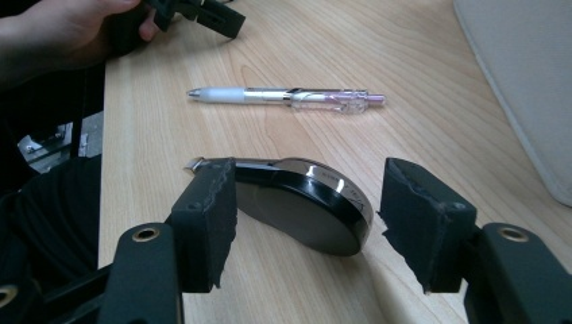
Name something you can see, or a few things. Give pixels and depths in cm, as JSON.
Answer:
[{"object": "pen", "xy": [288, 99], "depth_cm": 20.0}, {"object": "black dispenser", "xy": [304, 203], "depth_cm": 9.7}]

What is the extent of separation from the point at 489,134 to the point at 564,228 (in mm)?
56

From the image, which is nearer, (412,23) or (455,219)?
(455,219)

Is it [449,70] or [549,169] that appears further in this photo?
[449,70]

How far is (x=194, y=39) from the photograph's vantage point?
30.3cm

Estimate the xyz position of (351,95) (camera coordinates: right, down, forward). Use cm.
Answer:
(4.1, -4.2, 18.3)

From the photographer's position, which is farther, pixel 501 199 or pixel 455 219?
pixel 501 199

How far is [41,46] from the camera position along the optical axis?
27.0cm

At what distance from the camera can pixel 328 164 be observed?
16.6cm

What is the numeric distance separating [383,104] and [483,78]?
0.064 m

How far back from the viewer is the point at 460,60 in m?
0.196

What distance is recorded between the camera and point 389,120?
17.6 centimetres

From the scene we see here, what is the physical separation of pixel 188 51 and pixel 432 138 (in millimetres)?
238

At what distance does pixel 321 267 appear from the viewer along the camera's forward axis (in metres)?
0.131

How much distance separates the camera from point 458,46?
8.11 inches

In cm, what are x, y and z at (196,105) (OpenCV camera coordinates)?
(-7.0, -4.4, 22.9)

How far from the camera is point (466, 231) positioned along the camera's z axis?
2.55 inches

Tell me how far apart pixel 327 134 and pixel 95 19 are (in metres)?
0.232
